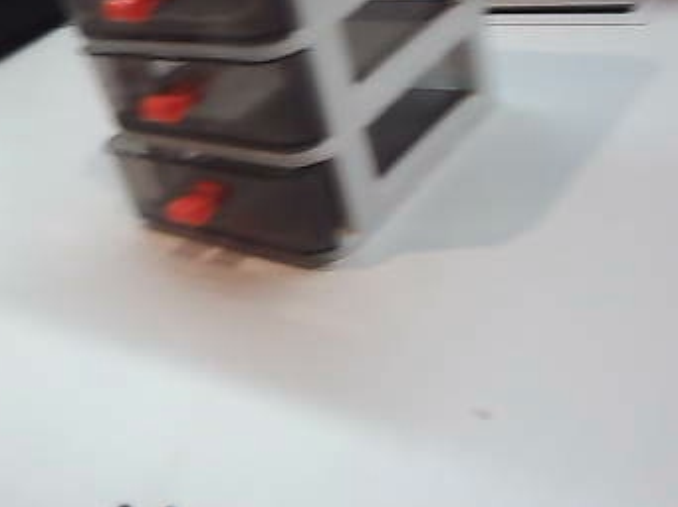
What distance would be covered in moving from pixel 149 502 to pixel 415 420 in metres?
0.095

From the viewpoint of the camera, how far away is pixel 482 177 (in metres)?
0.441

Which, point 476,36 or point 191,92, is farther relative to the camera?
point 476,36

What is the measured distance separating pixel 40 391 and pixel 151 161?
0.386 ft

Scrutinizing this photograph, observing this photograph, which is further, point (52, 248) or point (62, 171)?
point (62, 171)

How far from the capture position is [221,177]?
1.312 feet

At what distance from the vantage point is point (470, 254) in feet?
1.291

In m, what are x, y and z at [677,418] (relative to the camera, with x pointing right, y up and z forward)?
(0.104, -0.051, 0.301)

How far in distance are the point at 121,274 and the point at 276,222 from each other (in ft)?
0.302

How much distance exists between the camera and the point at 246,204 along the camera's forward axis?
399 mm

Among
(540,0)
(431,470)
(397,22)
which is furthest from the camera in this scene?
(540,0)

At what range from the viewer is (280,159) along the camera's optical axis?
371 millimetres

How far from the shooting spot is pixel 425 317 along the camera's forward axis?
1.196 feet

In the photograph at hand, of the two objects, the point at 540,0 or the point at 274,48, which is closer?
the point at 274,48

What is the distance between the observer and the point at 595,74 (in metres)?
0.505

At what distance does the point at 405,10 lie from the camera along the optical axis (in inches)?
16.77

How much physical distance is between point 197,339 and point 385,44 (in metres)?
0.156

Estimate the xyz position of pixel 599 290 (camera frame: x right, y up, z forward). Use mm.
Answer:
(98, -13, 359)

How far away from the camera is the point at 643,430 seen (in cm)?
30.0

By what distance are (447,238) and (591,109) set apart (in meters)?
0.125

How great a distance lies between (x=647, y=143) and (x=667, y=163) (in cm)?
2.0

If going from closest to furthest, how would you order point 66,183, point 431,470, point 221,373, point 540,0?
point 431,470 < point 221,373 < point 66,183 < point 540,0

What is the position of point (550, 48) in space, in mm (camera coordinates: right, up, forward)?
(123, 121, 543)
